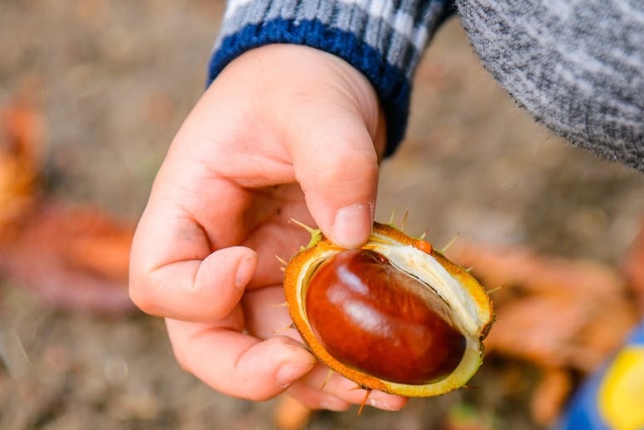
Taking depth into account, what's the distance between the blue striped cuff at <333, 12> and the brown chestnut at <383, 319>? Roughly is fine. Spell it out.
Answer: Eight centimetres
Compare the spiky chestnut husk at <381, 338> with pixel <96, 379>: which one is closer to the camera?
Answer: The spiky chestnut husk at <381, 338>
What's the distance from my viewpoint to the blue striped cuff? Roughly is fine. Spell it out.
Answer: Thirty-three centimetres
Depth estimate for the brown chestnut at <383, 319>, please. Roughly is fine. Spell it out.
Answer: Thirty-two centimetres
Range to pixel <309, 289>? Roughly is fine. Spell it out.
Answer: Thirty-two centimetres
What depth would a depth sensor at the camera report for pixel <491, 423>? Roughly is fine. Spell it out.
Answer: Forty-six centimetres
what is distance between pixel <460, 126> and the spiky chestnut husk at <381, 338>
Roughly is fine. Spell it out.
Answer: Twenty-seven centimetres
